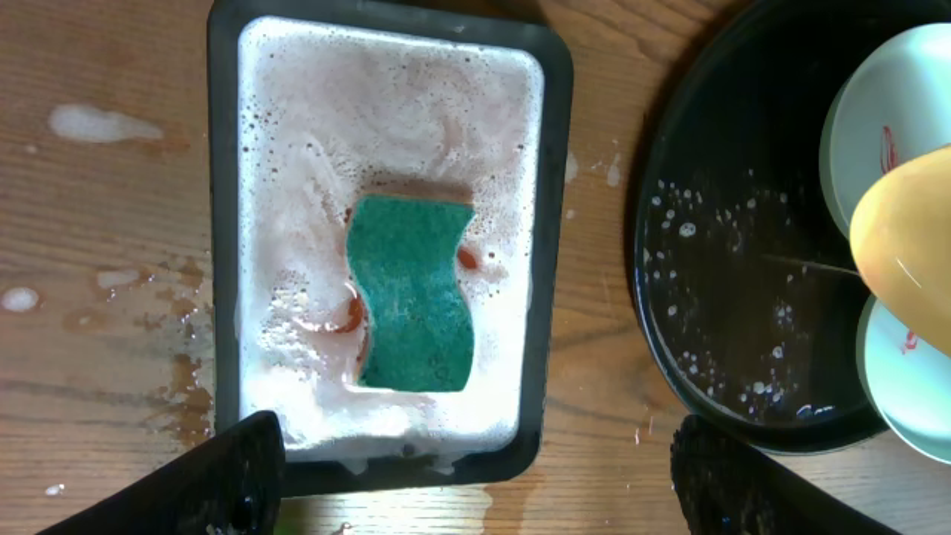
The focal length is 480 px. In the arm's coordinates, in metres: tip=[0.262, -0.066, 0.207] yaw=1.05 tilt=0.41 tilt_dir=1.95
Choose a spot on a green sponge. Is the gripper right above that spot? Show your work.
Green sponge: at (413, 299)
Where the gripper would land: (393, 282)
Offset right in the image ≈ 0.010 m
Offset up in the image ≈ -0.010 m
Image right, in the arm's axes = (cos(yaw), sin(yaw)) = (cos(1.05), sin(1.05)) = (0.498, 0.867)
Image up, in the arm's axes = (-sin(yaw), cos(yaw)) = (-0.867, 0.498)
Move = offset right × image right + offset up × image up = 0.010 × (0.498, 0.867) + (-0.010) × (-0.867, 0.498) = (0.014, 0.004) m
Goal = tip + move = (0.262, -0.066) + (0.014, 0.004) = (0.276, -0.062) m
Distance to move = √(0.014² + 0.004²) = 0.015 m
Lined up (within 0.02 m)? 0.015 < 0.02, so yes
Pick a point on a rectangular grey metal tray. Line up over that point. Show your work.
Rectangular grey metal tray: at (225, 223)
Where the gripper would land: (393, 282)
Offset right in the image ≈ -0.088 m
Offset up in the image ≈ 0.034 m
Image right, in the arm's axes = (cos(yaw), sin(yaw)) = (cos(1.05), sin(1.05)) = (0.498, 0.867)
Image up, in the arm's axes = (-sin(yaw), cos(yaw)) = (-0.867, 0.498)
Move = offset right × image right + offset up × image up = -0.088 × (0.498, 0.867) + 0.034 × (-0.867, 0.498) = (-0.073, -0.059) m
Goal = tip + move = (0.262, -0.066) + (-0.073, -0.059) = (0.189, -0.125) m
Distance to move = √((-0.073)² + (-0.059)²) = 0.094 m
Lined up before moving (within 0.02 m)? 0.094 ≥ 0.02, so no
